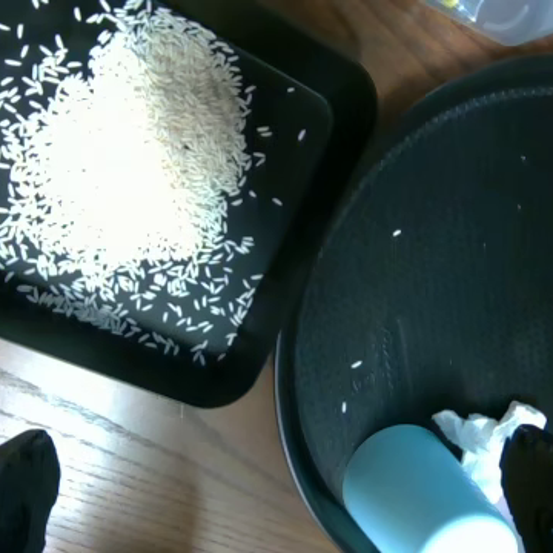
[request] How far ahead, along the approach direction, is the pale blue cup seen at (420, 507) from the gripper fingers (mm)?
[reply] 97 millimeters or so.
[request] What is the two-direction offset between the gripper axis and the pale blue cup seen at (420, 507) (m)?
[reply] Shift 0.068 meters to the right and 0.134 meters down.
